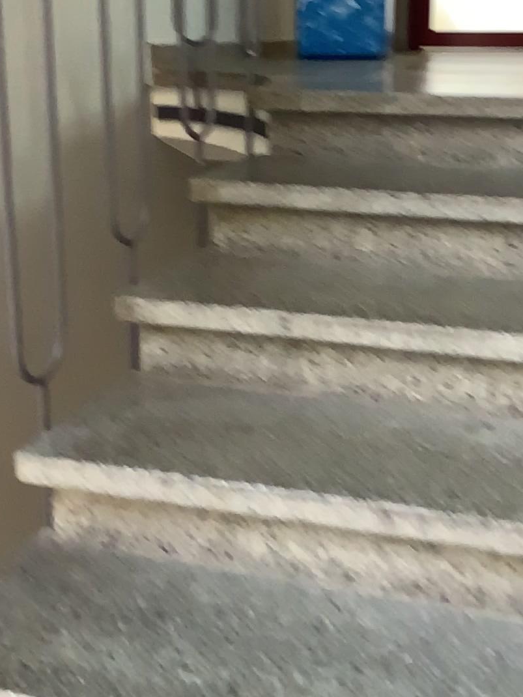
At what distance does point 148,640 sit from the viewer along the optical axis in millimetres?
1433

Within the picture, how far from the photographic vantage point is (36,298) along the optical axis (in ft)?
7.69

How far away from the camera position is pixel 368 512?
1.45 metres

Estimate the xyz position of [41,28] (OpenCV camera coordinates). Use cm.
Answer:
(-46, -66, 212)

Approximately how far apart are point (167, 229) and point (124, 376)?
0.96 meters

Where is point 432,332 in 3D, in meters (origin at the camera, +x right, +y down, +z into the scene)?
(0.28, -0.03, 1.69)

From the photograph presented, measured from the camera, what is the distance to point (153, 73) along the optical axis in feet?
7.95

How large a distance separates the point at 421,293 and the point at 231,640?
0.70 m

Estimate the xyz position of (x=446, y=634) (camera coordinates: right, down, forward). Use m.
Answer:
(0.25, 0.38, 1.42)

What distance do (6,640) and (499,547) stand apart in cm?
67

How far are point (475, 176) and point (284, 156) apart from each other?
441 millimetres

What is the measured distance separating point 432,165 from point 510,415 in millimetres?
678

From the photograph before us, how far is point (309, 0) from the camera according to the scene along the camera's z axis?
4.16 meters

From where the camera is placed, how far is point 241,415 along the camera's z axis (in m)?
1.74

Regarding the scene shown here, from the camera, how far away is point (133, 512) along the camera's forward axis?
1.66 m

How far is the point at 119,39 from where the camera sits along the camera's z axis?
8.85ft

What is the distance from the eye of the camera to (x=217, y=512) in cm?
156
